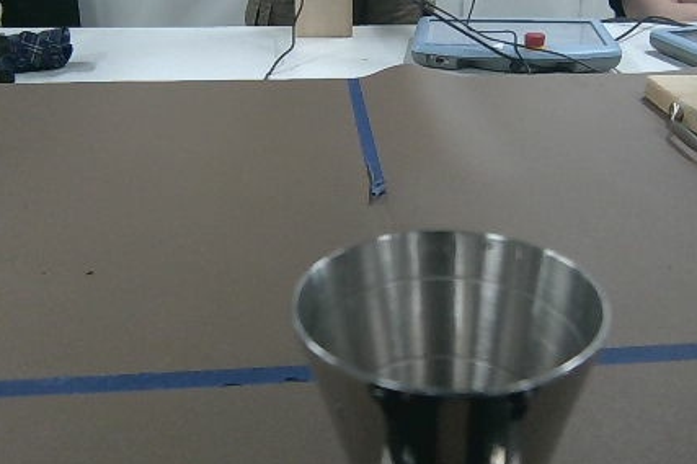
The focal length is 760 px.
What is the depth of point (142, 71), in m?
1.06
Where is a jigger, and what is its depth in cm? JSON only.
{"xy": [451, 340], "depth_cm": 21.2}
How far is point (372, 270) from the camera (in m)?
0.21
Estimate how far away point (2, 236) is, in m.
0.39
